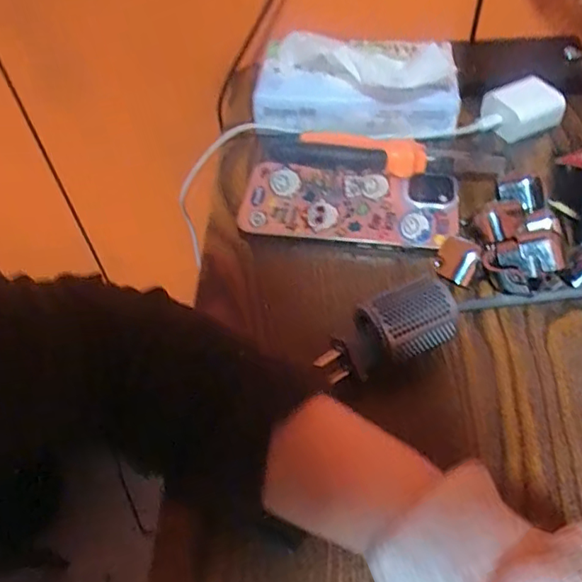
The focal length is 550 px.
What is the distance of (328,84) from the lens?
1.291 feet

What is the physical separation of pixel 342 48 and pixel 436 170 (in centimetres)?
10.8

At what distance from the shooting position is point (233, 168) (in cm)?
39.9

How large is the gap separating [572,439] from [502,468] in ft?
0.133

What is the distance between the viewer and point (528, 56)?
1.449 feet

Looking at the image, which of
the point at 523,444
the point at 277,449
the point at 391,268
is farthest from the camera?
the point at 391,268

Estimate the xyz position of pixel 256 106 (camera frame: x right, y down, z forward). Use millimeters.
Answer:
(-25, -133, 393)

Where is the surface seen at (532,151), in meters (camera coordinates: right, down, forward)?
(0.173, -0.100, 0.391)

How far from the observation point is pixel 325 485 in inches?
8.51

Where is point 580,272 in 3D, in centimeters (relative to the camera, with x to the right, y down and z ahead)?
(16.8, -1.1, 31.7)

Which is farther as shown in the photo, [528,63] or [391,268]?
[528,63]

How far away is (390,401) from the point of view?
29.9cm

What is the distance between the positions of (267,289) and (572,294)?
0.182 meters

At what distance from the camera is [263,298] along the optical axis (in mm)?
346

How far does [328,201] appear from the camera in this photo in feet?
1.212

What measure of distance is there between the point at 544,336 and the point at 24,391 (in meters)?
0.304

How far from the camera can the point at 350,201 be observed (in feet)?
1.198

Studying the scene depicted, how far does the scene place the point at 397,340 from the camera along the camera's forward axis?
0.913 ft

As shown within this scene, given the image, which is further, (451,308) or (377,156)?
(377,156)

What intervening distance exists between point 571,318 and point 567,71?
237mm

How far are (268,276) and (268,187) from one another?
2.57 inches

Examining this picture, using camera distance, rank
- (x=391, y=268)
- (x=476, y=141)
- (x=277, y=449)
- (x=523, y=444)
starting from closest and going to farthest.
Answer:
(x=277, y=449)
(x=523, y=444)
(x=391, y=268)
(x=476, y=141)

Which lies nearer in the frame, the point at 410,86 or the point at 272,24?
the point at 410,86
